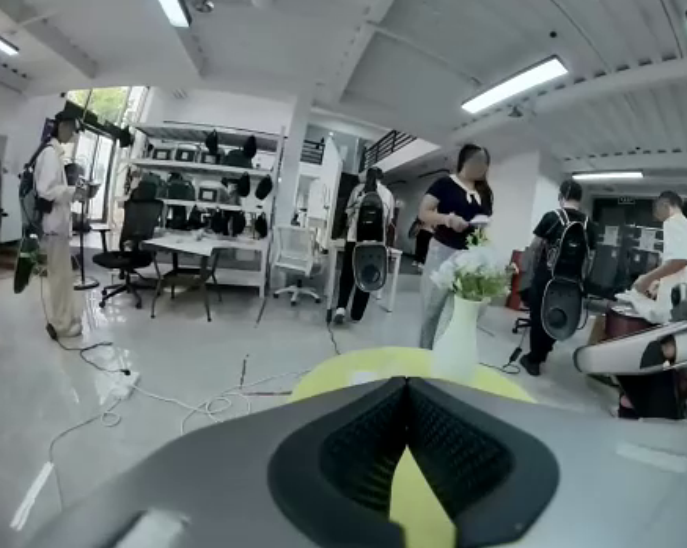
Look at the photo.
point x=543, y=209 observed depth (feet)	9.9
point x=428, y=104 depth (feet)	8.9
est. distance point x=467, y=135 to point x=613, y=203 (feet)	12.6
